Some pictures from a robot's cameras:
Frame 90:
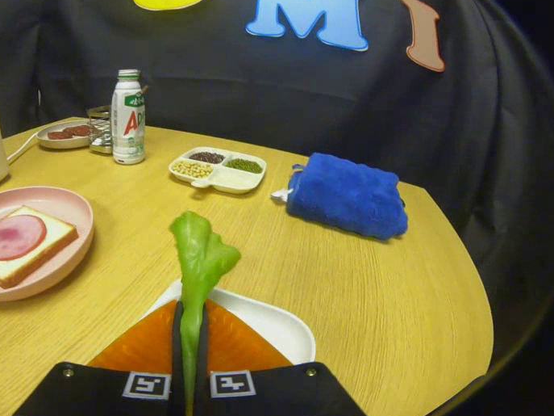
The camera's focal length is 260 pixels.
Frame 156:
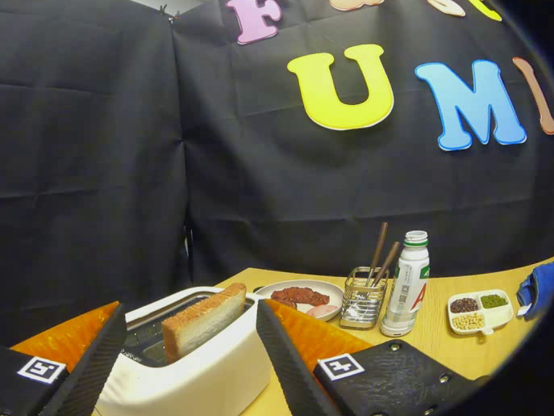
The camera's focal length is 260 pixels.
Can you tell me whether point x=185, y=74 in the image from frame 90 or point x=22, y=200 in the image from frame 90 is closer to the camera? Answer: point x=22, y=200 in the image from frame 90
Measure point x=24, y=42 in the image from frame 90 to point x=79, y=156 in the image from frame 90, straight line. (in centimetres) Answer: around 78.0 cm
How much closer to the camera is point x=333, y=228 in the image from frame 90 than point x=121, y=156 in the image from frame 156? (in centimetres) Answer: 28.6 cm
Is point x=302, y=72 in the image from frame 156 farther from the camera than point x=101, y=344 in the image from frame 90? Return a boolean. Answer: true
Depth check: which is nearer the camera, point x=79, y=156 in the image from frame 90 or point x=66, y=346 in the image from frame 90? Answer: point x=66, y=346 in the image from frame 90
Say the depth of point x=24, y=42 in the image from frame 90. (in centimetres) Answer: around 44.1 cm
